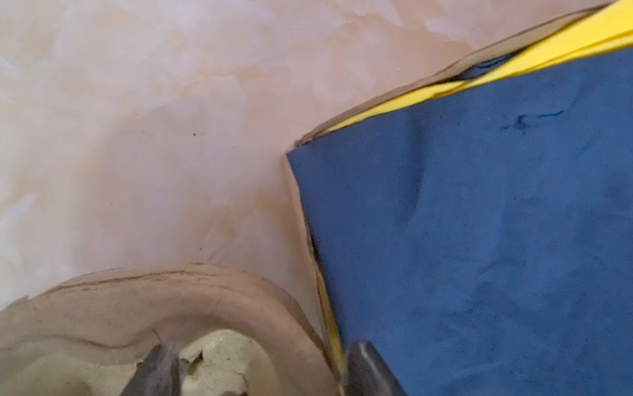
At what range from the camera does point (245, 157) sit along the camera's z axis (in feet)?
0.507

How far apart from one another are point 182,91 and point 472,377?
13.2 cm

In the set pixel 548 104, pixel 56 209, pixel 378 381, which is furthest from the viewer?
pixel 56 209

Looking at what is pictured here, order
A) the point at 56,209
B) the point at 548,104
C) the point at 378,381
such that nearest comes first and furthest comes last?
1. the point at 378,381
2. the point at 548,104
3. the point at 56,209

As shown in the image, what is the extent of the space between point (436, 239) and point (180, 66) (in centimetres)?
11.0

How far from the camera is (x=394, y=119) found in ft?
0.386

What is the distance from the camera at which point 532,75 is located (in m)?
0.119

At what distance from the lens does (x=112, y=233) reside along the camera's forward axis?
0.150m

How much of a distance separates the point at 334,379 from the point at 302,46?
0.366 feet

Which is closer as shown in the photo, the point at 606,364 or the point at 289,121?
the point at 606,364

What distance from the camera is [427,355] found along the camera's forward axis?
0.127m

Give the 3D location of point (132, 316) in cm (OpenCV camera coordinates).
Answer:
(-4.3, 2.5, 9.2)

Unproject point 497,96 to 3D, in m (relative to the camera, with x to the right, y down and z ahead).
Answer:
(0.050, -0.028, 0.120)

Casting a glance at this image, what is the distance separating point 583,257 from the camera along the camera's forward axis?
0.126 metres

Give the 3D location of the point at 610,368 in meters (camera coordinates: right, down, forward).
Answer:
(0.078, 0.042, 0.129)

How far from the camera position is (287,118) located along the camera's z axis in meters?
0.156

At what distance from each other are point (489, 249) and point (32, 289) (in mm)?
162

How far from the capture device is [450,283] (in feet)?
0.409

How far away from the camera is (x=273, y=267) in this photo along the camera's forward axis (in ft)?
0.513

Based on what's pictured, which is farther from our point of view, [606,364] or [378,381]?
[606,364]

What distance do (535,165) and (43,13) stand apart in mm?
185

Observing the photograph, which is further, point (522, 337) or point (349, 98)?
point (349, 98)

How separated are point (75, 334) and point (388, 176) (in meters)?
0.089
